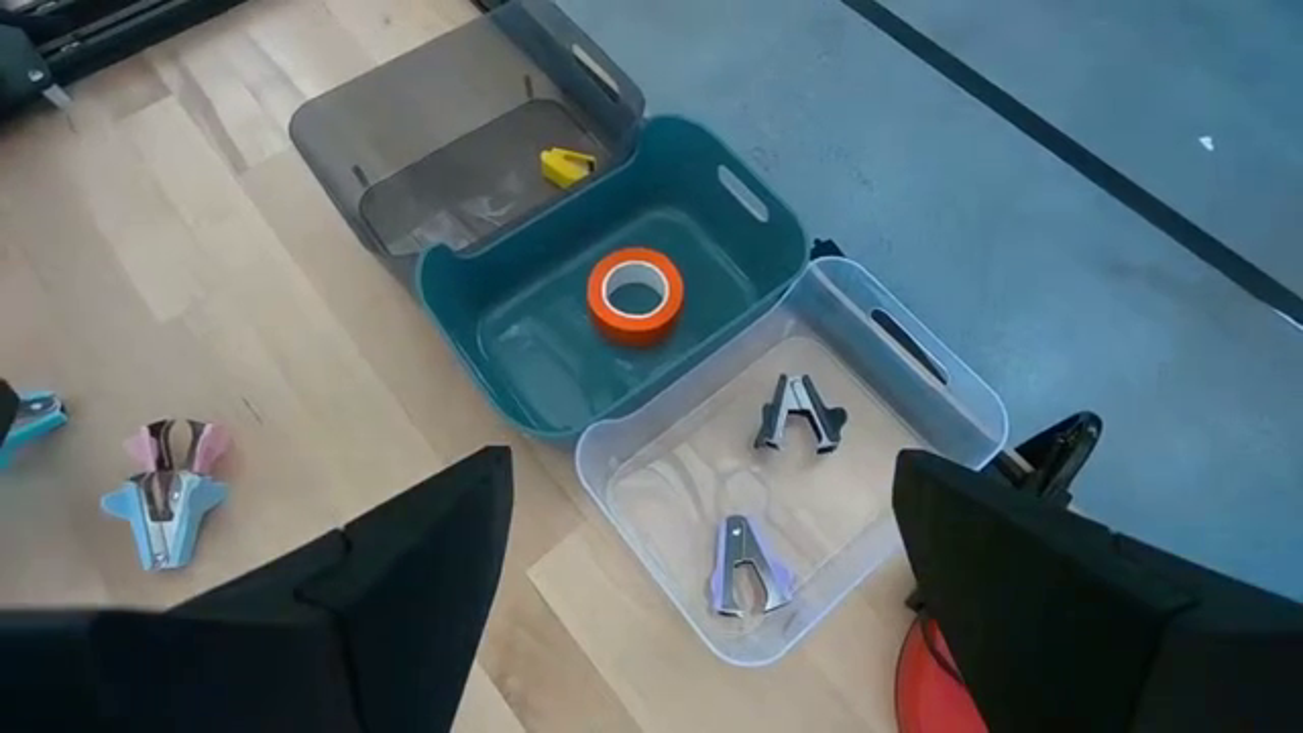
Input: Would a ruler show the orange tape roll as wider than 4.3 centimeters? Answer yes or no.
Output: yes
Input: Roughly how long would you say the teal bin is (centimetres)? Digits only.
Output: 21.3
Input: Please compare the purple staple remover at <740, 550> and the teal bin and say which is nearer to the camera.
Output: purple staple remover
